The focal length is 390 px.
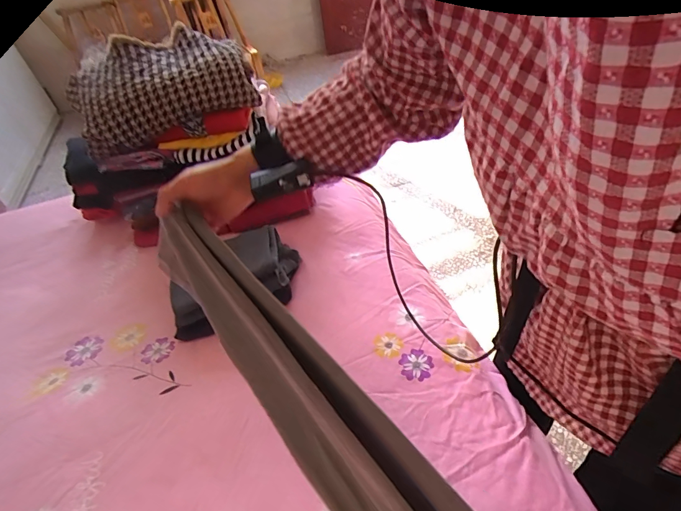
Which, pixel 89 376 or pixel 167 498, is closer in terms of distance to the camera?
pixel 167 498

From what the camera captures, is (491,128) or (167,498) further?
(167,498)

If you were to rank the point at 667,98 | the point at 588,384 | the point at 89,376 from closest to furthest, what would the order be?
the point at 667,98 < the point at 588,384 < the point at 89,376

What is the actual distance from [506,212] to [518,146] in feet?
0.20

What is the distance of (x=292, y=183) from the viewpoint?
437 millimetres

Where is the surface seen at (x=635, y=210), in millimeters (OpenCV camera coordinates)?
(117, -18, 154)

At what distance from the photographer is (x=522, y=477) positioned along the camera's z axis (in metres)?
0.53

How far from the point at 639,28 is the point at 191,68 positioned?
904 millimetres

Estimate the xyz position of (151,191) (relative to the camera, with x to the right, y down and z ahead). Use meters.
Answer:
(-0.455, -0.155, 0.936)

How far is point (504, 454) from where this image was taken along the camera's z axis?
21.78 inches

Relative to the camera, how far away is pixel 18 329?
2.605 feet

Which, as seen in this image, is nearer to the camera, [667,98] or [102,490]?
[667,98]

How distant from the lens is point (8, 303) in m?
0.86

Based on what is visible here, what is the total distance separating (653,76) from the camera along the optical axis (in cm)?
11.4

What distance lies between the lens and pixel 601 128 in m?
0.14

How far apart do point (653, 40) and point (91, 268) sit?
3.604 feet

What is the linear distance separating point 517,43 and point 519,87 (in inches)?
0.88

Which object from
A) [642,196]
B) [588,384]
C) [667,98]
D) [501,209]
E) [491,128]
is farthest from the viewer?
[588,384]

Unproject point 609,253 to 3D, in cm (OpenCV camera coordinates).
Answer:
(12.5, -0.1, 18.1)

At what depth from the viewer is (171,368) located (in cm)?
71.7

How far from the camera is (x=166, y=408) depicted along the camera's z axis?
25.75 inches

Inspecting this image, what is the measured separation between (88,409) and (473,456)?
63.3 cm

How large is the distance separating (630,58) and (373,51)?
304 millimetres
